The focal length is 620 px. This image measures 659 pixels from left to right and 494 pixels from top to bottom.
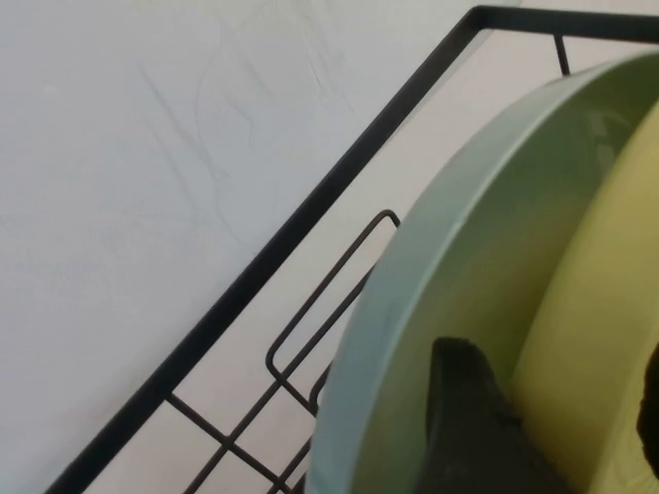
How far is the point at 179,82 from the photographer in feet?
1.131

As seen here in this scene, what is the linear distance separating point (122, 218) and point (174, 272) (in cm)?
4.8

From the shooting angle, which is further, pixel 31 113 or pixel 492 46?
pixel 492 46

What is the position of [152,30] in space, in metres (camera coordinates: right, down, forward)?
(-0.088, -0.117, 0.326)

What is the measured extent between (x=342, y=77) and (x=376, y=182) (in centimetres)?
7.2

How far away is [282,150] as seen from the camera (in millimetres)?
396

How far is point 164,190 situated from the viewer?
0.362 meters

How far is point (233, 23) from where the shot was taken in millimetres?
348

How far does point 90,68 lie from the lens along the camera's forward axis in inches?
12.51

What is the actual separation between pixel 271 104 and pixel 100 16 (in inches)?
4.28

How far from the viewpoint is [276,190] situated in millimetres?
403

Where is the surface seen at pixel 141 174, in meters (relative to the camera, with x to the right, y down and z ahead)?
(-0.102, -0.046, 0.352)

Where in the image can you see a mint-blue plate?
(453, 279)

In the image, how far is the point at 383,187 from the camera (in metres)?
0.427

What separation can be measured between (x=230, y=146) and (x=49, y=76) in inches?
4.13

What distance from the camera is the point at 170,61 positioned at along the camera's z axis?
0.337m
